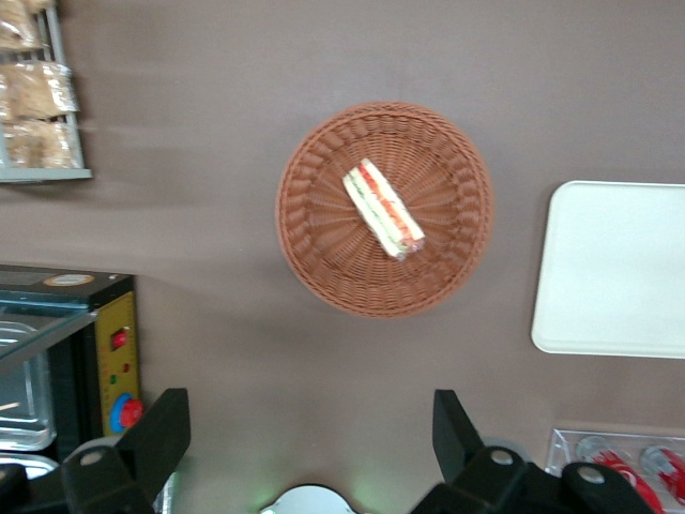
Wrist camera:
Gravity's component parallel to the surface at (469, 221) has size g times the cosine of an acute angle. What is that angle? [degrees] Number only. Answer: 31
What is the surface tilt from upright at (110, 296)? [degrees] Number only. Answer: 2
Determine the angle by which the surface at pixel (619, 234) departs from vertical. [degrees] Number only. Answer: 89
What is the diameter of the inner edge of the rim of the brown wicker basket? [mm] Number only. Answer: 274
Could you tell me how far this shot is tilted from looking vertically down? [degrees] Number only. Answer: 13
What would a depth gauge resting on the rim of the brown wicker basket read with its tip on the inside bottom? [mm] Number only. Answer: 47
